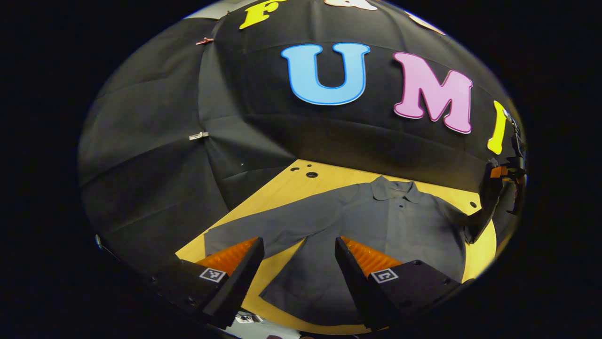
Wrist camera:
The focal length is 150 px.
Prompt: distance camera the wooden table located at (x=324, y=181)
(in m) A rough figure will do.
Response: Looks like 0.62 metres.

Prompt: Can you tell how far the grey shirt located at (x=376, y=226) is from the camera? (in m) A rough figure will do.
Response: The depth is 0.37 metres.

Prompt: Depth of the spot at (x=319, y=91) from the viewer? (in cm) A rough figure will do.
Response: Somewhere near 48 centimetres.

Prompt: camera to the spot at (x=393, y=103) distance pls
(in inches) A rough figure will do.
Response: 16 inches, roughly.

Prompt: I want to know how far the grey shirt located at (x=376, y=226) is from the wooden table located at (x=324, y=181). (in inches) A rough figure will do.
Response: roughly 12 inches

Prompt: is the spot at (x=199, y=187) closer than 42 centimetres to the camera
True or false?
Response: false

